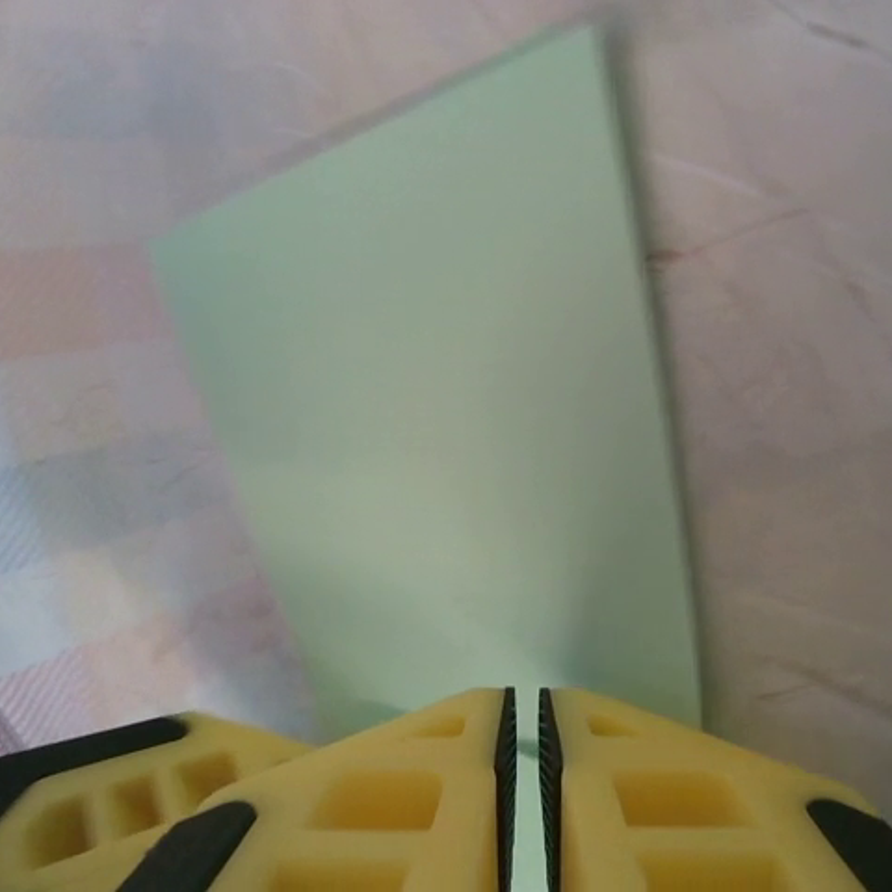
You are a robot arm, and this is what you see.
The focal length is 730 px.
Input: What's the left-right and up-down distance between where the gripper is pointing and the paper at (415,326)? (in centimeters) Round it.
Output: 2 centimeters left and 4 centimeters up in the tool frame.
Input: What forward distance along the approach axis separates the fingertips from the paper at (415,326)? (in centimeters) Round it.
Output: Close to 3 centimeters.
